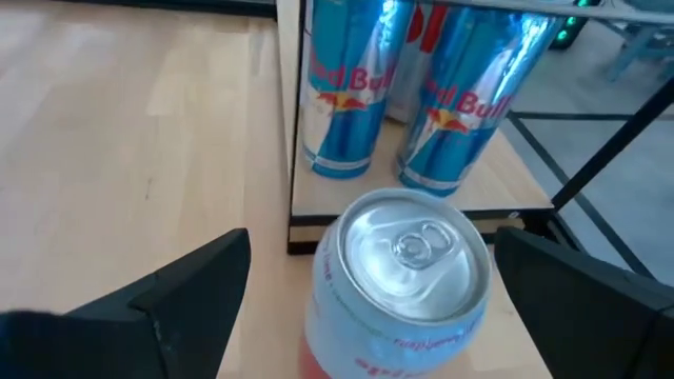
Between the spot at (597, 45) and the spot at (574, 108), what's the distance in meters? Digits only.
1.313
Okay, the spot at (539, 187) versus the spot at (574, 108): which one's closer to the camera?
spot at (539, 187)
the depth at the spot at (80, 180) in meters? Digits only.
0.270
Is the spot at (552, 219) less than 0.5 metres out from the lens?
Yes
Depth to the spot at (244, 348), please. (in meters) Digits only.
0.203
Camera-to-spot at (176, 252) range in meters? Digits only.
0.239
